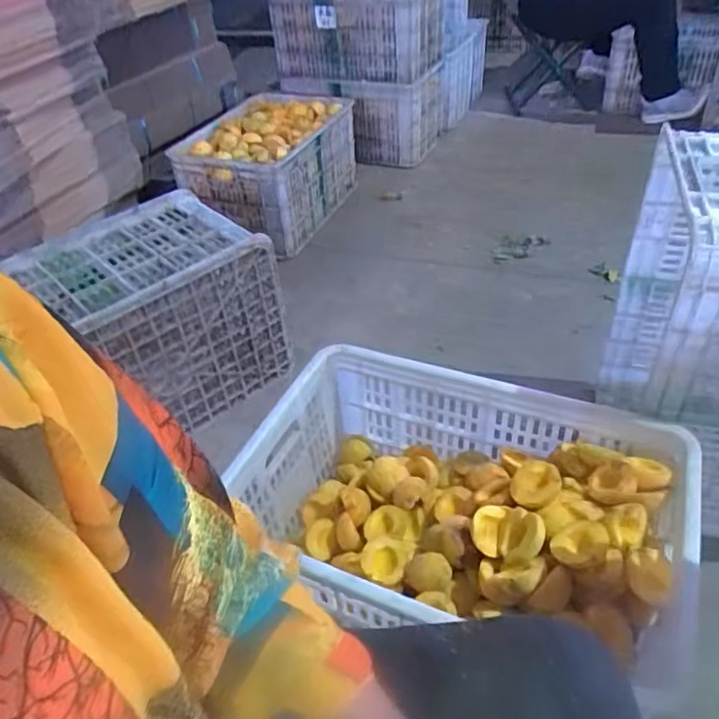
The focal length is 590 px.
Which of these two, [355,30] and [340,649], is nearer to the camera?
[340,649]

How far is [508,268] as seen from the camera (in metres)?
1.514

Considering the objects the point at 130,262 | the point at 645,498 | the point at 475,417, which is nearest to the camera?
the point at 645,498

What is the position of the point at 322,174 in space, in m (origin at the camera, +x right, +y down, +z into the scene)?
(-0.112, -0.563, 1.786)

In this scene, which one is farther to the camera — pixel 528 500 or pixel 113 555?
pixel 528 500

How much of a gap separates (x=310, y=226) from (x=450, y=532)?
3.976 ft

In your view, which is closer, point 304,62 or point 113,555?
point 113,555

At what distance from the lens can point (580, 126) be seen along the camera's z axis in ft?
6.934

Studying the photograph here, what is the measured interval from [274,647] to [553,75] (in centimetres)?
267.7

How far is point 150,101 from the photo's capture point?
69.67 inches

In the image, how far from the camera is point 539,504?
0.702m

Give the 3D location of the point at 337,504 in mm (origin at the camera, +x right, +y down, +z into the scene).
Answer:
(-34, 226, 909)

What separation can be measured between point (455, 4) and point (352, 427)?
207.7 cm

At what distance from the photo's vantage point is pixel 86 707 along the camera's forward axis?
0.680ft

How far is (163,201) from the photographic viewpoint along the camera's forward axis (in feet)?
3.898

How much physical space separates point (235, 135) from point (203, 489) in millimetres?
1615

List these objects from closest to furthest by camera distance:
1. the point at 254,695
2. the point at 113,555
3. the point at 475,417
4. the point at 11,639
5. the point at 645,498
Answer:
the point at 11,639 < the point at 113,555 < the point at 254,695 < the point at 645,498 < the point at 475,417

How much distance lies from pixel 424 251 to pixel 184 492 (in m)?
1.385

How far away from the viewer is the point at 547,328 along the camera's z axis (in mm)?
1313

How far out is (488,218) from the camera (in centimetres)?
168.9

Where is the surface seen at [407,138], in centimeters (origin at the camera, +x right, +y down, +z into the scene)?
(16.5, -76.9, 203.8)

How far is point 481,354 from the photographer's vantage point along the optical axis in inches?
50.81

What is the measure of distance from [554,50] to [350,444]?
81.67 inches
